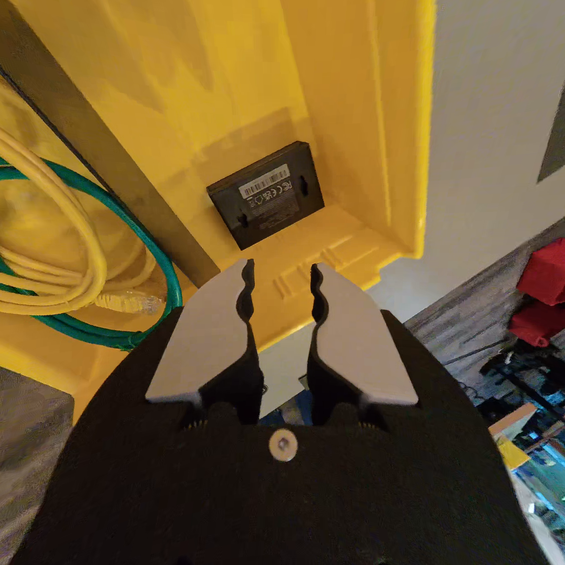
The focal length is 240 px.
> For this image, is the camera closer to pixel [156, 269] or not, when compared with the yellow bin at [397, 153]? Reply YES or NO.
NO
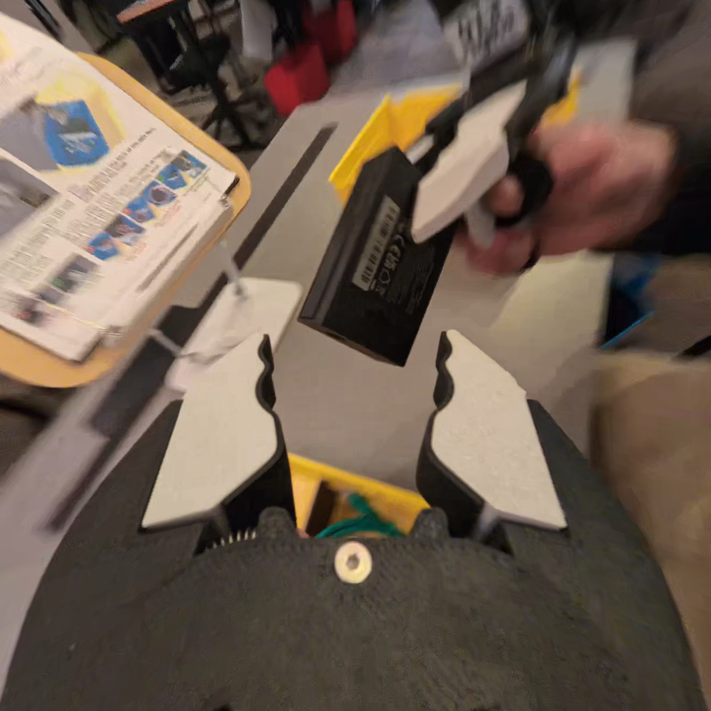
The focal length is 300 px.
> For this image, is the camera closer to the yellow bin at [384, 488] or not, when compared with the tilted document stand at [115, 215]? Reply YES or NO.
YES
